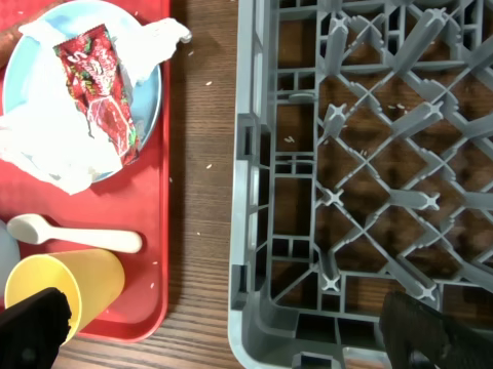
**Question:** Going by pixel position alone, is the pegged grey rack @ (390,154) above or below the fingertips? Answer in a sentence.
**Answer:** The pegged grey rack @ (390,154) appears above the fingertips in the photo.

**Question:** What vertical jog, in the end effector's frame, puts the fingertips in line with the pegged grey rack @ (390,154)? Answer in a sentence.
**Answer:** The TCP, moving up or down in the gripper frame to center on the pegged grey rack @ (390,154), needs to go 22 millimeters down.

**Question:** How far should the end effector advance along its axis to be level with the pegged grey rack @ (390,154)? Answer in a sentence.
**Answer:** The approach depth from the fingertips to the pegged grey rack @ (390,154) is about 192 millimeters.

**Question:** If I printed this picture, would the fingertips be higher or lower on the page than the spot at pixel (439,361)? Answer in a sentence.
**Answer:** In the picture, the fingertips appear higher than the spot at pixel (439,361).

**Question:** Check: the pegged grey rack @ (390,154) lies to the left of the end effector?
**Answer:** no

